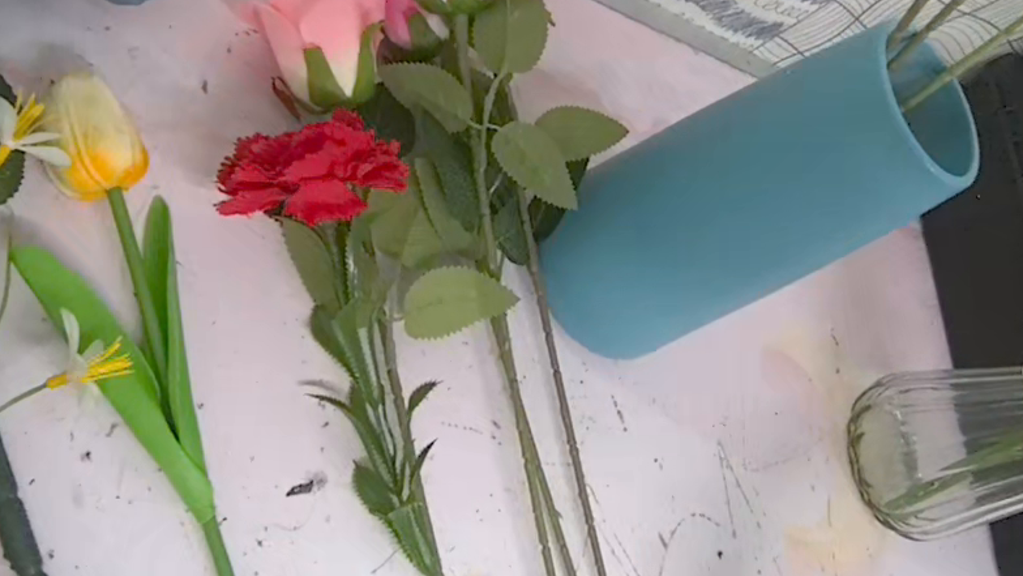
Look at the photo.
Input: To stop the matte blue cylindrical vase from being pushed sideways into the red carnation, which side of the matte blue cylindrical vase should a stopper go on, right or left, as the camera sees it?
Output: left
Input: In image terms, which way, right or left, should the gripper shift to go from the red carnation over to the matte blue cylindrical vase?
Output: right
